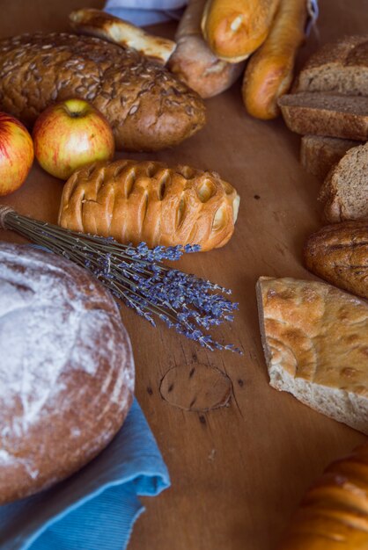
Before I do anything, I need to know how wide the red apple at x=71, y=137 is. Give it in inches. Round it. Spell it out.
Answer: Three inches
